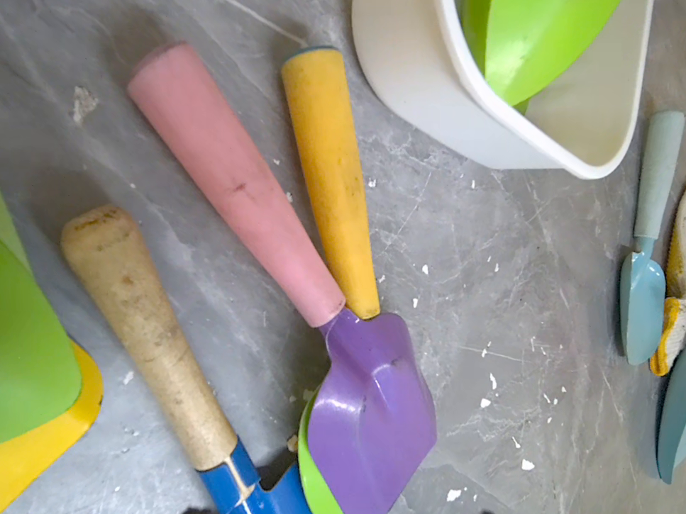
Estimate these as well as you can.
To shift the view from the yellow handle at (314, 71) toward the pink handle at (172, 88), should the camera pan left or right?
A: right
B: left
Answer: B
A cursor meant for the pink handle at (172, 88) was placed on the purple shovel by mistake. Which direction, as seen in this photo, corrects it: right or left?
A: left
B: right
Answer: A
